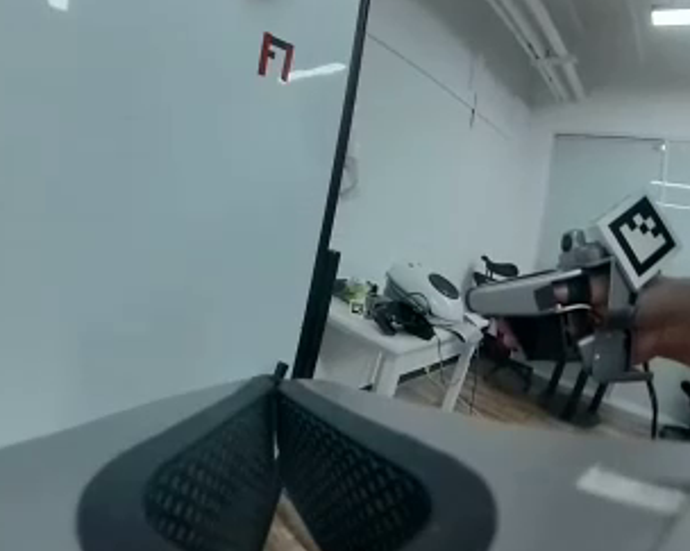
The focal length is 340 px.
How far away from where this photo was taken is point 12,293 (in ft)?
0.806

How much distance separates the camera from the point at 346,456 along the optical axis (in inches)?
3.35

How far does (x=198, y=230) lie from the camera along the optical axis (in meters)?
0.375

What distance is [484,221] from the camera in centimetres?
299.9

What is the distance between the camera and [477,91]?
2.520 m

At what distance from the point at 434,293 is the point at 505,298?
1.371m

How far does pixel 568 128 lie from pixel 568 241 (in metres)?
3.844

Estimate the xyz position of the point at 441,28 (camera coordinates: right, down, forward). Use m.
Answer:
(0.757, -1.673, 2.038)

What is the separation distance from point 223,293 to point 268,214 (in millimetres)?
121

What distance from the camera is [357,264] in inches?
77.59

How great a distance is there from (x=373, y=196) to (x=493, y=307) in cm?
165.9

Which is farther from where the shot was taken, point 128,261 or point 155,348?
point 155,348

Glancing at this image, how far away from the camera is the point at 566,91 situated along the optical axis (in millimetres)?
3023

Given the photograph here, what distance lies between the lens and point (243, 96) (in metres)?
0.362

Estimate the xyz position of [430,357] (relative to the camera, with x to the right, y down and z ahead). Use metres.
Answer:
(0.366, 0.351, 1.509)

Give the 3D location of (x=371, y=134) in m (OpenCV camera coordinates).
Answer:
(0.163, -0.756, 1.783)

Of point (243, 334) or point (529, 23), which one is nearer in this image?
point (243, 334)

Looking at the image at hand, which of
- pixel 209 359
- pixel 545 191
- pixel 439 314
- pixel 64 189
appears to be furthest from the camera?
pixel 545 191

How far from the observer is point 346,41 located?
0.446m

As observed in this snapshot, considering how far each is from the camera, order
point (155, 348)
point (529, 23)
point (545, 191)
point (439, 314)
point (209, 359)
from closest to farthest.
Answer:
1. point (155, 348)
2. point (209, 359)
3. point (439, 314)
4. point (529, 23)
5. point (545, 191)

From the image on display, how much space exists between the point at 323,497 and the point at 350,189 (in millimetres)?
540

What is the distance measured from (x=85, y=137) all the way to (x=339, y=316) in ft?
4.456

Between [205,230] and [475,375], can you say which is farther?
[475,375]
